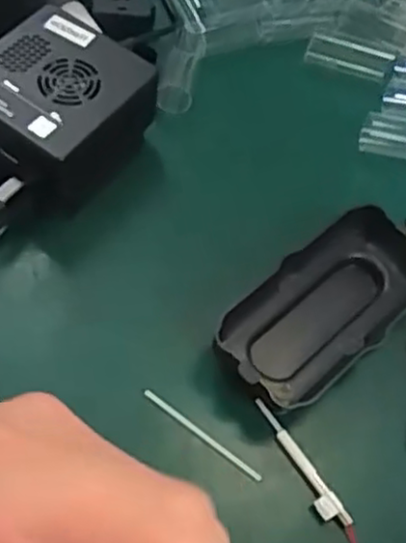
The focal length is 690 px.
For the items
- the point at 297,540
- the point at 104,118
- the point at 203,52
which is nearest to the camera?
the point at 297,540

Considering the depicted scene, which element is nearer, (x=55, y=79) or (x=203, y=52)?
(x=55, y=79)

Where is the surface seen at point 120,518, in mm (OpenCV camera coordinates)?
(-15, 44, 122)

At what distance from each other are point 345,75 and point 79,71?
178mm

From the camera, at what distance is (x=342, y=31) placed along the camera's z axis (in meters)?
0.43

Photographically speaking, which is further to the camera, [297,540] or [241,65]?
[241,65]

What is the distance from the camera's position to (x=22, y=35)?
33.3 cm

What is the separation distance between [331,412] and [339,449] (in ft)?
0.05

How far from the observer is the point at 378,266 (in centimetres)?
34.7

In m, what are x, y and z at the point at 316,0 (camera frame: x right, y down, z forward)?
(0.068, -0.165, 0.432)

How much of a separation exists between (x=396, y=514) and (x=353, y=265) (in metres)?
0.12

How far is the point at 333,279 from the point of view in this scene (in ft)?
1.13

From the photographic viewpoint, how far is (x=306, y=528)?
28.9cm

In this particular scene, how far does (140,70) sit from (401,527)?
9.19 inches

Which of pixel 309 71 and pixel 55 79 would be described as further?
pixel 309 71

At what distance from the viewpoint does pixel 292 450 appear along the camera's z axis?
30.1cm

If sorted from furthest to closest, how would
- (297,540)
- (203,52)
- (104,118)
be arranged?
(203,52)
(104,118)
(297,540)

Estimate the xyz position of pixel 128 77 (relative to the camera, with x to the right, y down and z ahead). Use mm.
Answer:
(-36, -92, 326)

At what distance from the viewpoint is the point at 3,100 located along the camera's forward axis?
1.020 feet

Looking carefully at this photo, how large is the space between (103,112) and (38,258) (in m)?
0.08

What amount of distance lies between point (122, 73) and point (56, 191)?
0.213ft

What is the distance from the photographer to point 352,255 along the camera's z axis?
0.35 metres

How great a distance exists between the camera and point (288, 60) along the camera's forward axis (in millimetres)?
426
